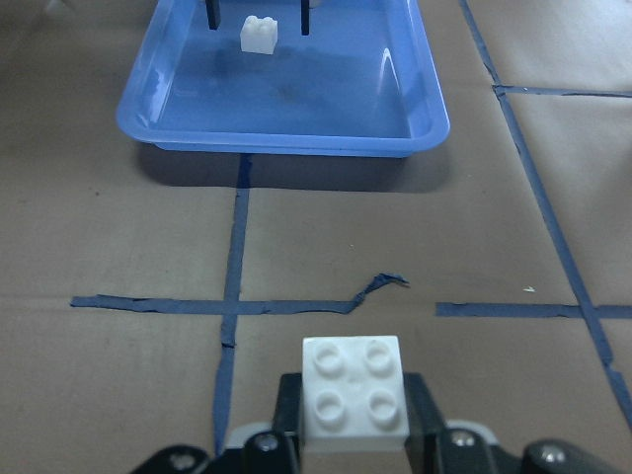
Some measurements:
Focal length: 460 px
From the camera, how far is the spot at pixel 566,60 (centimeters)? 48.8
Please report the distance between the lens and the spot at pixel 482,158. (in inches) 15.4
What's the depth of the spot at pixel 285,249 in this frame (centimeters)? 32.6
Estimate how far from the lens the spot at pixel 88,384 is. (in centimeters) 26.4
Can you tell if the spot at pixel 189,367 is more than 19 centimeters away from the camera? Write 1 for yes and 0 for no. 1
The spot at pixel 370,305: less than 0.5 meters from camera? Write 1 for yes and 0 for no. 1
